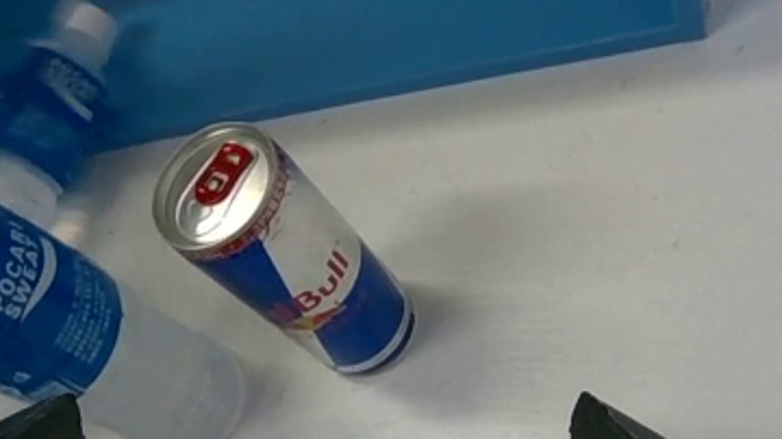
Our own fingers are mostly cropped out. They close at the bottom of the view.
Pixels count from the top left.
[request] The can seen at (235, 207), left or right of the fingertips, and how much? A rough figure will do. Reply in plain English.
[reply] For the fingers to line up with the can seen at (235, 207), the hand should shift 0.04 m to the left.
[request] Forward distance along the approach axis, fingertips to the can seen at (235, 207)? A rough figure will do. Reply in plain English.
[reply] Measured along the approach axis, the fingertips are short of the can seen at (235, 207) by 0.14 m.
